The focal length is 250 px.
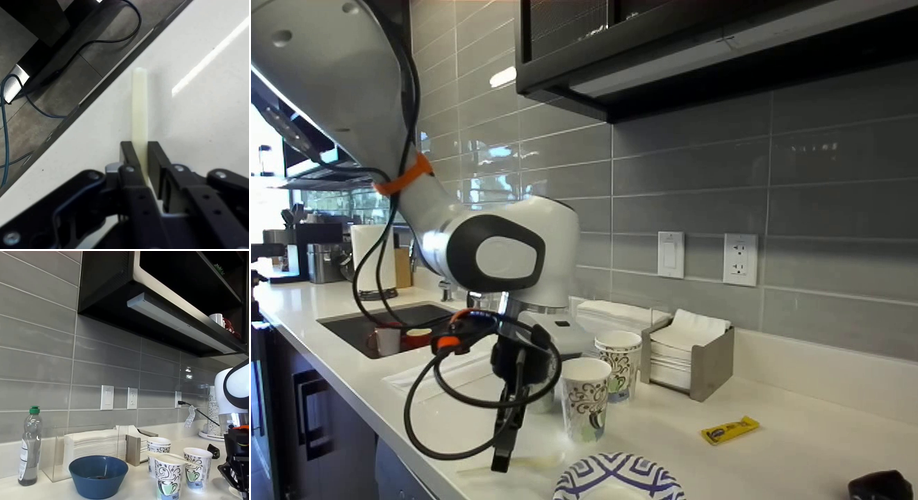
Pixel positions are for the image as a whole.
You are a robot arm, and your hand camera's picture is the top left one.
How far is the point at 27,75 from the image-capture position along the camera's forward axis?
91.5 cm

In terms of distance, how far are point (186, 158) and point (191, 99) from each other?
0.145ft

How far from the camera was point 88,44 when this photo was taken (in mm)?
1031

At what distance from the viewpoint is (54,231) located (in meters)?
0.09

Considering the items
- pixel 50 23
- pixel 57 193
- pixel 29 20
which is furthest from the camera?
pixel 50 23

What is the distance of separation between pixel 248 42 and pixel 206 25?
0.03m

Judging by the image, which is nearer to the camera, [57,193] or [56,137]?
[57,193]

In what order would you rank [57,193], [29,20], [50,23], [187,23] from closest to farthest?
[57,193] → [187,23] → [29,20] → [50,23]

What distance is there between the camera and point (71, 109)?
41.98 inches

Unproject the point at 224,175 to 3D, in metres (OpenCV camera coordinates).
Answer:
(0.046, 0.024, 0.125)

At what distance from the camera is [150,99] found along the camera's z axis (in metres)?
0.19

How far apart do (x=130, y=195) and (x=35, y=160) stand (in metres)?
0.12

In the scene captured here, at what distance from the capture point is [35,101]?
1052mm

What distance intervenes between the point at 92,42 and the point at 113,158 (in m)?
0.92

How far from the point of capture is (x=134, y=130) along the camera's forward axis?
0.18 metres

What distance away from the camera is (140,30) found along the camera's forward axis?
104.1 cm

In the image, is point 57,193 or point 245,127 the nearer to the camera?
point 57,193

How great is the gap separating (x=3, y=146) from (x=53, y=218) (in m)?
1.09

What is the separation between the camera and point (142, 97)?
0.591 ft

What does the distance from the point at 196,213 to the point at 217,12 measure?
5.99 inches

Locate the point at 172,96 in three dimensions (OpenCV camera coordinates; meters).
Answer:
(0.035, -0.021, 0.194)

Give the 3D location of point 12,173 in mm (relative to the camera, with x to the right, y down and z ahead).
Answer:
(-495, 219, 1078)

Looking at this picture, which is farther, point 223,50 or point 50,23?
point 50,23
